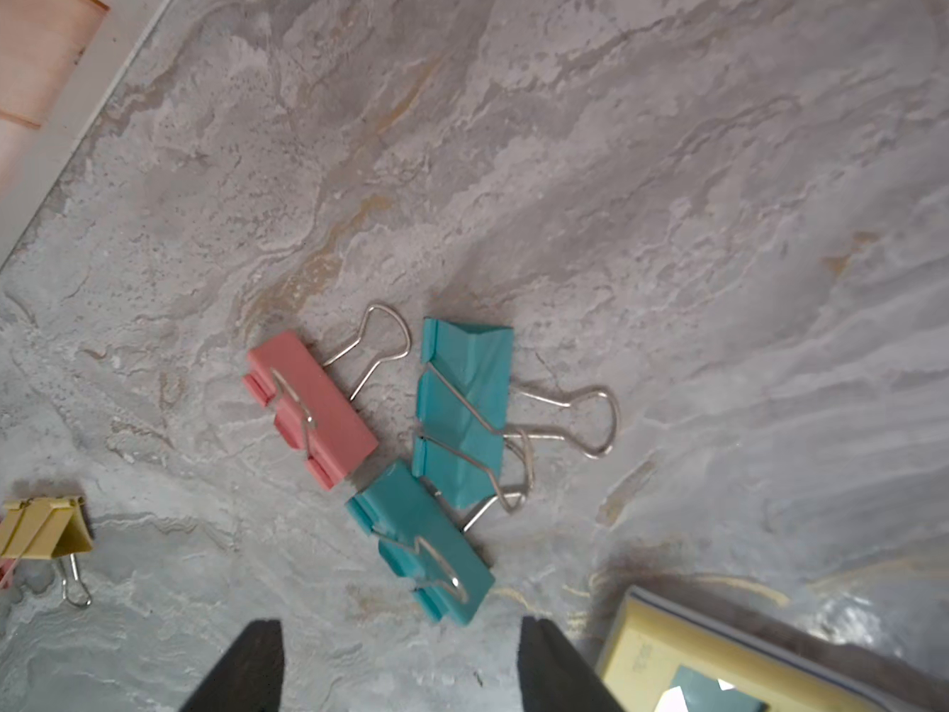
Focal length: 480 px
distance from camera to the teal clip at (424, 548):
0.157 meters.
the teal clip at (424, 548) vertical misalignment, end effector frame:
Down 0.030 meters.
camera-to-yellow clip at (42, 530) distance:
0.225 meters.
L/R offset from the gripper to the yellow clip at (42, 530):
Left 0.173 meters.
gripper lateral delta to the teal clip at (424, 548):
Right 0.005 meters.
